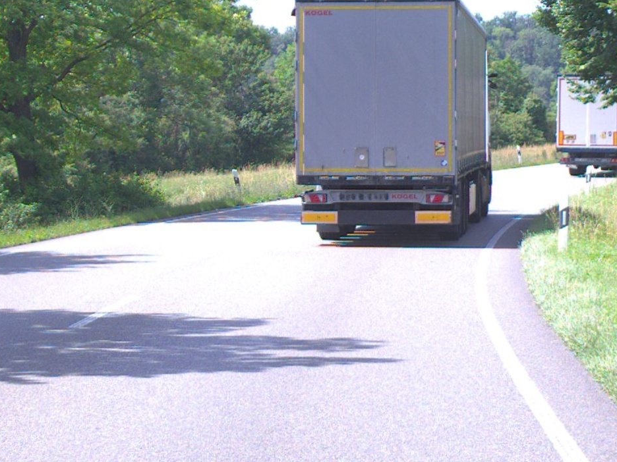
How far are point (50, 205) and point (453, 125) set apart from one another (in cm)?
1280

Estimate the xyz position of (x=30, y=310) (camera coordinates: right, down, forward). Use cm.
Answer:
(-267, 76, 2178)

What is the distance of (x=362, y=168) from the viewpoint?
34.8 m

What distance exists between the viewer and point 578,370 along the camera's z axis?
1615cm

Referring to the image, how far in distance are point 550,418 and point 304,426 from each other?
1.51m

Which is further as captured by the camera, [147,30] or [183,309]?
[147,30]

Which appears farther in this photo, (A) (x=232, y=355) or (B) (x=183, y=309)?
(B) (x=183, y=309)

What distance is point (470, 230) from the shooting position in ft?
121

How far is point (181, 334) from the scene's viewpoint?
19.1 metres

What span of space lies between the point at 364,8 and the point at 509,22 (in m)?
2.24

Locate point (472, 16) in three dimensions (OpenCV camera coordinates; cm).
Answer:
(248, -323, 3412)

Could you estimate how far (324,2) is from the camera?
34.7 meters

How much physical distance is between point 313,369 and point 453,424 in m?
3.21

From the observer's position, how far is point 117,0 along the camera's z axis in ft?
157

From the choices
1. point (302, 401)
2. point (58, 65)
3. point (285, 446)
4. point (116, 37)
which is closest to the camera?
point (285, 446)

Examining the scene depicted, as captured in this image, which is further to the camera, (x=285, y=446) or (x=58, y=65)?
(x=58, y=65)

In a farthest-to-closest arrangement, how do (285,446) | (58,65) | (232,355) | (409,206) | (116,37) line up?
(116,37) > (58,65) > (409,206) > (232,355) > (285,446)

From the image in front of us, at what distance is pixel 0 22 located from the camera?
2139 inches

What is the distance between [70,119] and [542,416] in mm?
38840

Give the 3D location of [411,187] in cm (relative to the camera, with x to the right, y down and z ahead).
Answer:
(174, -73, 3816)

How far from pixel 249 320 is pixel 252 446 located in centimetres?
884

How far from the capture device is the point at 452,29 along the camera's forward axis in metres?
34.5

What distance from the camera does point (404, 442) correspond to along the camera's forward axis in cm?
1210
